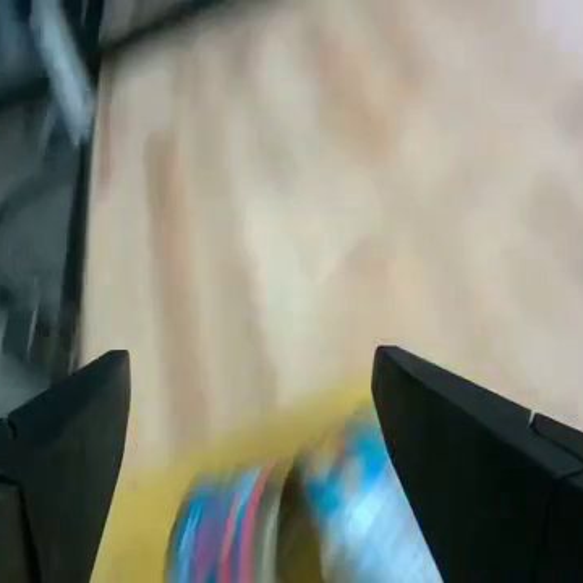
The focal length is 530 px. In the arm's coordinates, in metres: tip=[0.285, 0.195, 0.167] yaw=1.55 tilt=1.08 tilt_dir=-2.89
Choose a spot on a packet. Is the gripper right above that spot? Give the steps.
Packet: pixel (371, 515)
Going straight down, the gripper lands at: (373, 498)
Gap right in the image: about -0.002 m
Gap up in the image: about -0.005 m
Image right, in the arm's axes = (cos(yaw), sin(yaw)) = (cos(1.55), sin(1.55)) = (0.021, 1.000)
Image up, in the arm's axes = (-sin(yaw), cos(yaw)) = (-1.000, 0.021)
Move = gap right * image right + gap up * image up = -0.002 * (0.021, 1.000) + (-0.005) * (-1.000, 0.021) = (0.005, -0.002) m
Goal = tip + move = (0.285, 0.195) + (0.005, -0.002) = (0.290, 0.193) m
Distance to move = sqrt(0.005^2 + (-0.002)^2) = 0.005 m
Lined up (within 0.02 m)? 0.005 < 0.02, so yes
